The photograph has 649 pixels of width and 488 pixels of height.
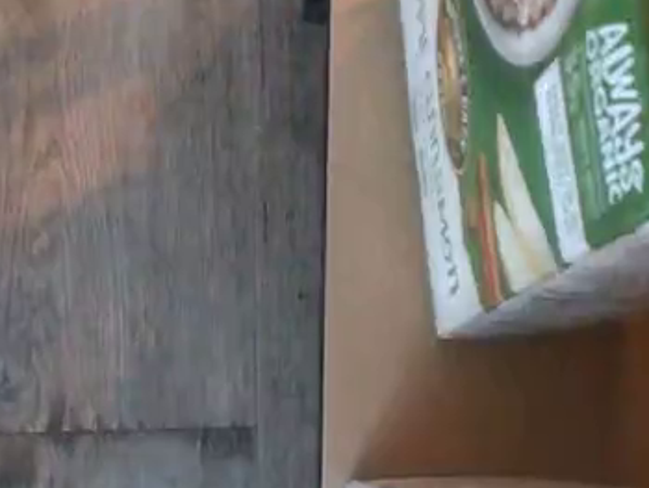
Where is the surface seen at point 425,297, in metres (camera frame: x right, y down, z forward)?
(0.034, 0.018, 0.377)

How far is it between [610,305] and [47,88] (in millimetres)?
272

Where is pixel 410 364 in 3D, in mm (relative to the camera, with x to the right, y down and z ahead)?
(29, 40, 371)

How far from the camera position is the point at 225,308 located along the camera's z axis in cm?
45.3

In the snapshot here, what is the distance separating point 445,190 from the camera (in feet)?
1.05

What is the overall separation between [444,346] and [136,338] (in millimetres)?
140

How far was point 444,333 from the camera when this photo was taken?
355mm

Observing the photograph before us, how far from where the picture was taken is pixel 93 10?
47.7cm

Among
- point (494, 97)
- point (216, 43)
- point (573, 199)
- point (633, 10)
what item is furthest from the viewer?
point (216, 43)

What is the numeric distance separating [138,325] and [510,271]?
223 mm

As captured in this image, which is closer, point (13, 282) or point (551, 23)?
point (551, 23)

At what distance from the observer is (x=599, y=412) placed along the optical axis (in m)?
0.37

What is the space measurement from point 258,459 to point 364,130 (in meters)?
0.14

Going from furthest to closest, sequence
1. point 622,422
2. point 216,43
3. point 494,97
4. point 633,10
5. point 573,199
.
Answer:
1. point 216,43
2. point 622,422
3. point 494,97
4. point 573,199
5. point 633,10

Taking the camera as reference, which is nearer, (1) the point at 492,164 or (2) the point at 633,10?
(2) the point at 633,10

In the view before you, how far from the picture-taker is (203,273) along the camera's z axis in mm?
456

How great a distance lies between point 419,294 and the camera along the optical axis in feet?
1.24

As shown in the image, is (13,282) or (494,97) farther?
(13,282)

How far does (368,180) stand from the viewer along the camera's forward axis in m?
0.38

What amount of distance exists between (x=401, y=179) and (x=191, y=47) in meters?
0.14

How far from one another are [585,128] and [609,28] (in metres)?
0.02

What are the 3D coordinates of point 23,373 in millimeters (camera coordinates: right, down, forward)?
(-121, 52, 446)

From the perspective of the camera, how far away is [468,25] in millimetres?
281
